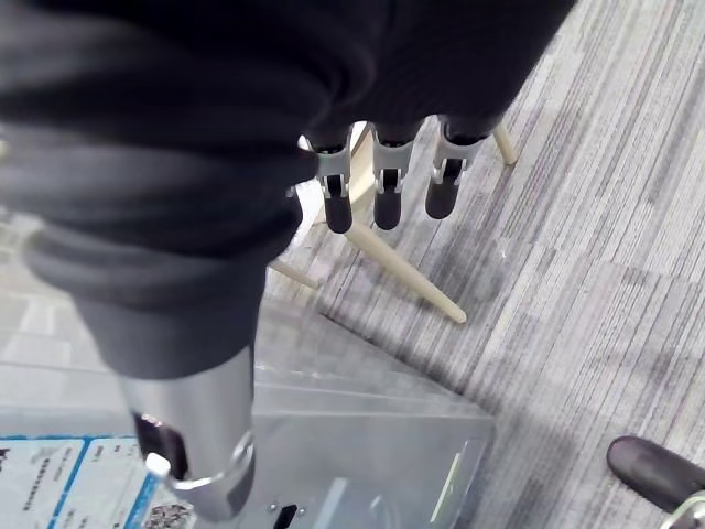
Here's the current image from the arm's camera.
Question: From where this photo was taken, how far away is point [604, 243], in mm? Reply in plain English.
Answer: That's 604 millimetres.

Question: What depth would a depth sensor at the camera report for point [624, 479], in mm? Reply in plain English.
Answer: Estimated at 493 millimetres.

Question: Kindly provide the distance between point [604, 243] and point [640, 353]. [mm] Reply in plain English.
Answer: Approximately 190 millimetres.

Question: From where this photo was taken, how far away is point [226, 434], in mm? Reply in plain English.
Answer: I'd say 73 millimetres.

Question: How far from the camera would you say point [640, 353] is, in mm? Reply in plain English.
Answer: I'd say 538 millimetres.

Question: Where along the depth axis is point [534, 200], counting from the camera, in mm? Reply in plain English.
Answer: I'd say 677 millimetres.

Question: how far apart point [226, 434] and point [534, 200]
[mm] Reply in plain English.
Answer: About 754 millimetres.

